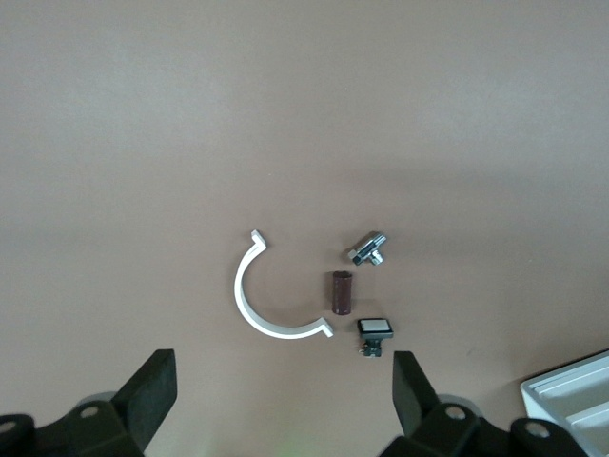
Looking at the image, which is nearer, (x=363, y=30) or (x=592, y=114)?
(x=363, y=30)

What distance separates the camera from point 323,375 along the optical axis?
23.95 inches

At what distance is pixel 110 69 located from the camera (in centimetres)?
47.0

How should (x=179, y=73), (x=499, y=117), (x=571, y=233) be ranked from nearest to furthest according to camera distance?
1. (x=179, y=73)
2. (x=499, y=117)
3. (x=571, y=233)

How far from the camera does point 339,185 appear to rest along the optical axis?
528 mm

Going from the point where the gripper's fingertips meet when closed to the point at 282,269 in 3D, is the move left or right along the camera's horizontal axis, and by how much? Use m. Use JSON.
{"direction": "left", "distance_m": 0.028}

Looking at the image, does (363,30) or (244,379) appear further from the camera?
(244,379)

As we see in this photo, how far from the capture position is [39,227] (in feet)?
1.696

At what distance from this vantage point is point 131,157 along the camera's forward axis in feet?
1.641

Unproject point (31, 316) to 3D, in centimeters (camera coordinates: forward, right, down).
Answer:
(55.1, -41.6, 12.7)

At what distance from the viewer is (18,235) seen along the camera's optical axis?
51.8cm

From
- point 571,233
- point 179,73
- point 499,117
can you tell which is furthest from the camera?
point 571,233

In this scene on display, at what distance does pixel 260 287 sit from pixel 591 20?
23.04 inches

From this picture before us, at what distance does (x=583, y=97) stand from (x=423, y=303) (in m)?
0.373

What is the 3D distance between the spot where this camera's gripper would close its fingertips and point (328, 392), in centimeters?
50.1

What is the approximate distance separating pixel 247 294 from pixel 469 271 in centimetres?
34.7

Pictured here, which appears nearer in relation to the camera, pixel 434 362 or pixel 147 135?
pixel 147 135

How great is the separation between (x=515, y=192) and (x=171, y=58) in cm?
51.8

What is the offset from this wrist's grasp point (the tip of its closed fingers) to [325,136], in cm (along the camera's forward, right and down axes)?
(34.5, 3.6, -19.5)

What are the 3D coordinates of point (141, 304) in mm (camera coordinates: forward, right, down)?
(557, -252, 109)

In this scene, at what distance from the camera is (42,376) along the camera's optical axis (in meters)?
0.578

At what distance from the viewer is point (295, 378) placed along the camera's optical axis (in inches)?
23.88

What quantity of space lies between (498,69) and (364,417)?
1.910ft

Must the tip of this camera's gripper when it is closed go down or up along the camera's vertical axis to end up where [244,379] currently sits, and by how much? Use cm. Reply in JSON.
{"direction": "down", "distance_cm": 17.8}

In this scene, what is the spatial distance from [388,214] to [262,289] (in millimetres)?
221

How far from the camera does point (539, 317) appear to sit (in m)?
0.608

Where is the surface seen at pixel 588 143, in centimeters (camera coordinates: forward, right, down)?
(53.5, 41.2, -13.1)
